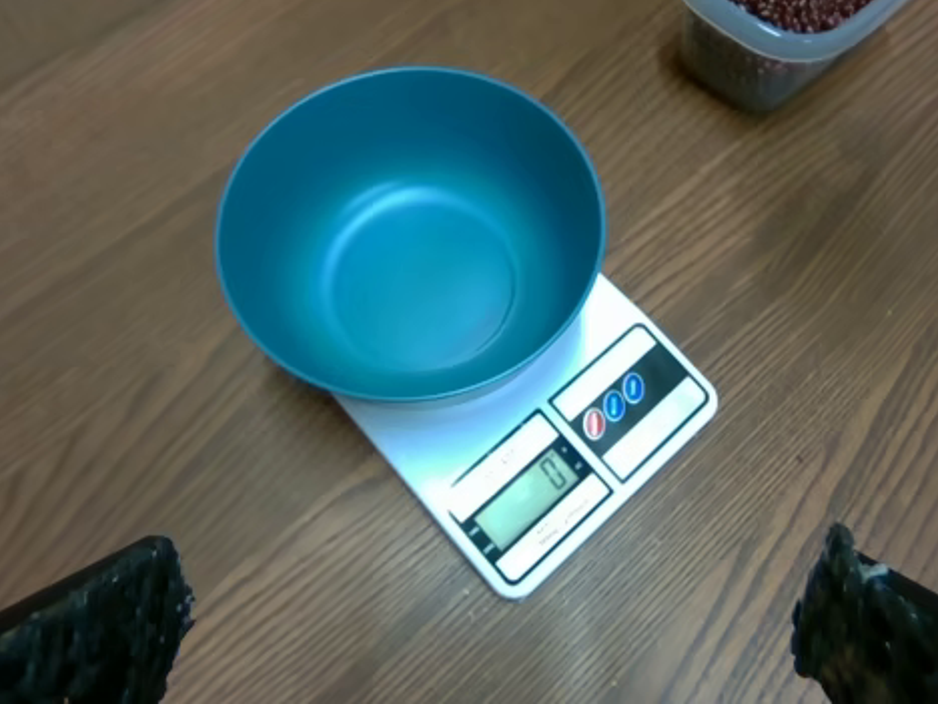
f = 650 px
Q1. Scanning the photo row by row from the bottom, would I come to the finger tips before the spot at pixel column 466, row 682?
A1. No.

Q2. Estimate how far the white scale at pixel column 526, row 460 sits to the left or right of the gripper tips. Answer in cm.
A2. Probably 1.1 cm to the right.

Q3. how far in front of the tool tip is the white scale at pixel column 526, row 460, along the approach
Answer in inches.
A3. 7.6 in along the approach axis.

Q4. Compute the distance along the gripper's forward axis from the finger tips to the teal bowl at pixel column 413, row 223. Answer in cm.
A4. About 27.3 cm along the axis.

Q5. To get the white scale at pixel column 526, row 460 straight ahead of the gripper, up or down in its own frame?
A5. It's down in the gripper's frame.

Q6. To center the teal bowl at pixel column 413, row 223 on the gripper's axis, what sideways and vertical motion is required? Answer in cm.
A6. Move the gripper 4.8 cm to the left and 2.4 cm down.

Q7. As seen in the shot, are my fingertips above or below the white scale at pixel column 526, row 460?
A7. In the shot, the fingertips are below the white scale at pixel column 526, row 460.

